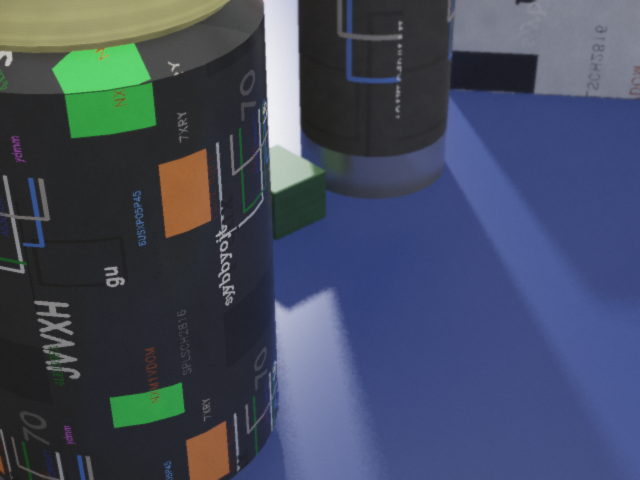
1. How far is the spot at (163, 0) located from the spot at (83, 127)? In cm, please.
2.4 cm
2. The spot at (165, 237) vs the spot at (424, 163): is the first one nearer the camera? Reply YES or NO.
YES
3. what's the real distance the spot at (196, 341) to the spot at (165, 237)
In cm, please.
2.6 cm
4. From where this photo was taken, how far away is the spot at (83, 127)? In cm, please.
18.0 cm
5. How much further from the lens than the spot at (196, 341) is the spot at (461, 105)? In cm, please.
18.6 cm
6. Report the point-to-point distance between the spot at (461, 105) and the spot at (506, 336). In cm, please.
13.3 cm
